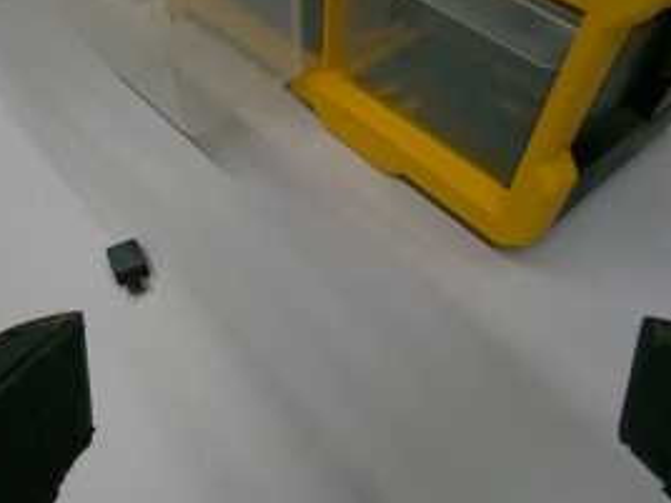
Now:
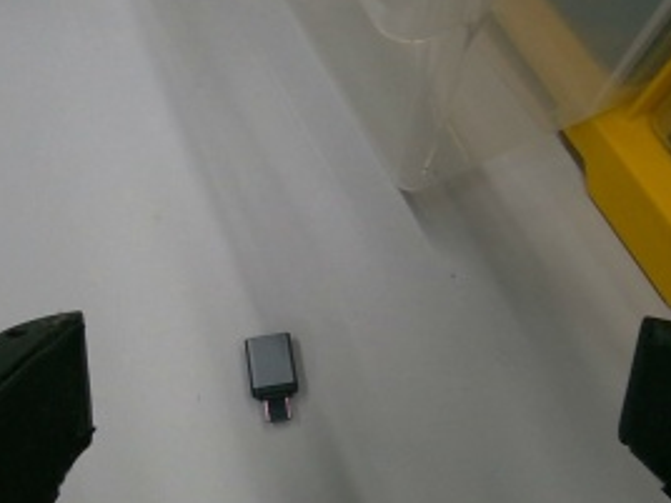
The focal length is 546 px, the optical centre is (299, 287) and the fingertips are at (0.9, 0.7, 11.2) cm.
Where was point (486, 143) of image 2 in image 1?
[234, 97]
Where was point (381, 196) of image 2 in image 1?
[183, 151]
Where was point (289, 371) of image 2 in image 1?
[139, 260]
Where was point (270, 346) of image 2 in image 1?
[124, 249]
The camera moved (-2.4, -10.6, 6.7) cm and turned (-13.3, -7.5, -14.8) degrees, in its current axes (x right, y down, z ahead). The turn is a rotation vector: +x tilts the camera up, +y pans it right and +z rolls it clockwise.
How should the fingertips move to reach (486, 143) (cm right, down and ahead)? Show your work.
In image 1: (234, 97)
Lens distortion: small
Corrected for the turn = (234, 97) rotated by (13.3, 7.5, 14.8) degrees = (376, -61)
Shift in y = -61 - 143 = -204 px
Pixels from centre = -61 - 287 = -348 px
Depth = (focal length * move down - pixels from centre * move ahead) / shift = (546 * (-10.6) - (-348) * 6.7) / (-204) = (-5787.6 - (-2331.6)) / (-204) = -3456 / (-204) = 16.9 cm
Right of the camera = (x - centre x) * depth / focal length = (486 - 299) * 16.9 / 546 = 5.8 cm
Down from the camera = (y - centre y) * depth / focal length = (143 - 287) * 16.9 / 546 = -4.5 cm
Offset = (right, down, depth) - fingertips = (5.8, -4.5, 16.9) - (0.9, 0.7, 11.2) = (4.9, -5.2, 5.7) cm
Between the fingers? no
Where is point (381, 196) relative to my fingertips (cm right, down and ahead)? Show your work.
In image 1: (183, 151)
Lens distortion: small
Corrected for the turn = (183, 151) rotated by (13.3, 7.5, 14.8) degrees = (307, -9)
Shift in y = -9 - 196 = -205 px
Pixels from centre = -9 - 287 = -296 px
Depth = (focal length * move down - pixels from centre * move ahead) / shift = (546 * (-10.6) - (-296) * 6.7) / (-205) = (-5787.6 - (-1983.2)) / (-205) = -3804.4 / (-205) = 18.6 cm
Right of the camera = (x - centre x) * depth / focal length = (381 - 299) * 18.6 / 546 = 2.8 cm
Down from the camera = (y - centre y) * depth / focal length = (196 - 287) * 18.6 / 546 = -3.1 cm
Offset = (right, down, depth) - fingertips = (2.8, -3.1, 18.6) - (0.9, 0.7, 11.2) = (1.9, -3.8, 7.4) cm
Between the fingers? no
